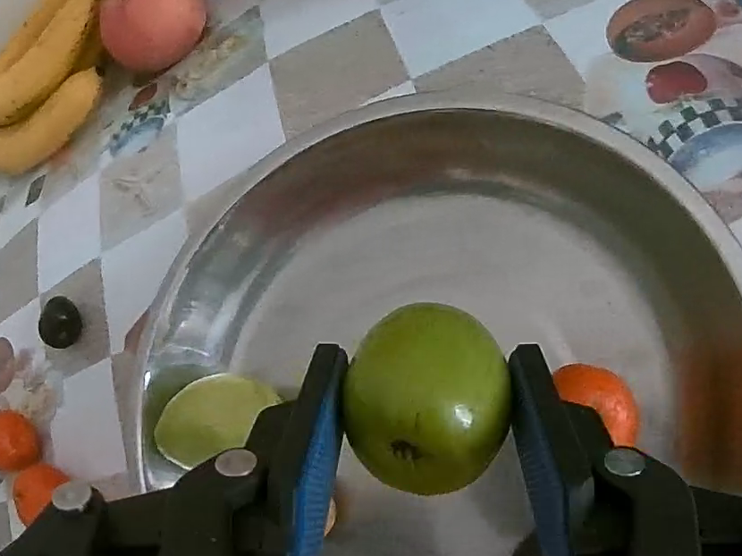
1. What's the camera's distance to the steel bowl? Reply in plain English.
20.5cm or so.
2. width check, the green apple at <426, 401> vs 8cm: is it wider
no
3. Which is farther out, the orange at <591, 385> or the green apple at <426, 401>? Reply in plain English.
I think the orange.
